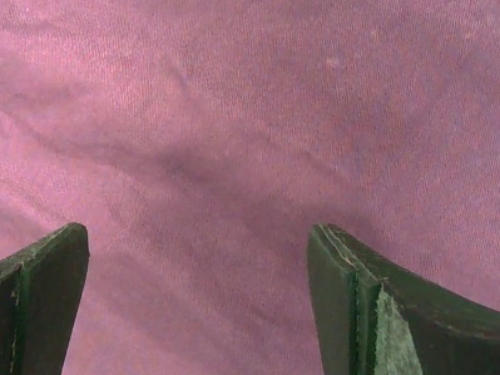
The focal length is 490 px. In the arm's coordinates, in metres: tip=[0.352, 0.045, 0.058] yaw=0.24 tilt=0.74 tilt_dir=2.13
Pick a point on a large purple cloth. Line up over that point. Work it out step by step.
Large purple cloth: pixel (198, 65)
Where the gripper would land: (227, 202)
Gap right in the image ~ -0.010 m
Gap up in the image ~ 0.051 m
Image right, in the arm's axes = (cos(yaw), sin(yaw)) = (cos(0.24), sin(0.24)) = (0.971, 0.238)
Image up, in the arm's axes = (-sin(yaw), cos(yaw)) = (-0.238, 0.971)
Move = gap right * image right + gap up * image up = -0.010 * (0.971, 0.238) + 0.051 * (-0.238, 0.971) = (-0.022, 0.047) m
Goal = tip + move = (0.352, 0.045) + (-0.022, 0.047) = (0.330, 0.092) m
Length of the move = sqrt((-0.022)**2 + 0.047**2) = 0.052 m
Lined up already (within 0.02 m)? 0.052 >= 0.02, so no
